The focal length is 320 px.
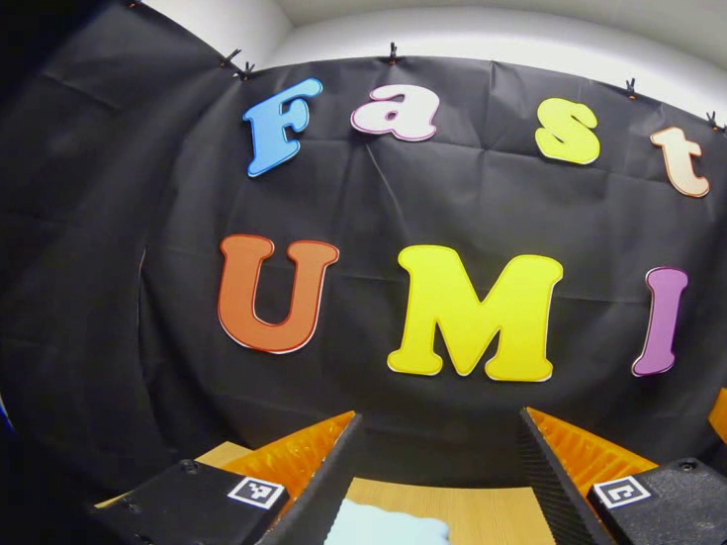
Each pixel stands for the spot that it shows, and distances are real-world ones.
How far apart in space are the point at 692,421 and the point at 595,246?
0.651m

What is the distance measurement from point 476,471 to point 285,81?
1321mm

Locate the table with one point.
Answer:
[501, 533]

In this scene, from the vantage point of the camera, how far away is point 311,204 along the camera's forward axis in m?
0.724

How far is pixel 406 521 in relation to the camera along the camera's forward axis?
44.2cm

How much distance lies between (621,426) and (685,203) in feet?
2.271

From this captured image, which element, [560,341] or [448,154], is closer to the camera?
[560,341]

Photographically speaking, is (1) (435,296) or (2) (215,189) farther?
(2) (215,189)

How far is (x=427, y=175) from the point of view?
66.0cm

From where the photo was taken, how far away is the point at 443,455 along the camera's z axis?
22.62 inches

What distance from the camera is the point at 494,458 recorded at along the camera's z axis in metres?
0.547

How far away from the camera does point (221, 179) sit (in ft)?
2.619

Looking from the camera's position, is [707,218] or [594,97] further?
[594,97]

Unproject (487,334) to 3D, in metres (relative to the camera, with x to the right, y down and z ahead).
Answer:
(0.242, 0.142, 0.582)

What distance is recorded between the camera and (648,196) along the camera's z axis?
0.528m

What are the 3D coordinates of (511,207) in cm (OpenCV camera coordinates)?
(30.9, -16.3, 60.8)

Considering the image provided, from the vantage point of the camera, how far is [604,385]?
49.8cm

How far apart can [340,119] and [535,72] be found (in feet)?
1.898
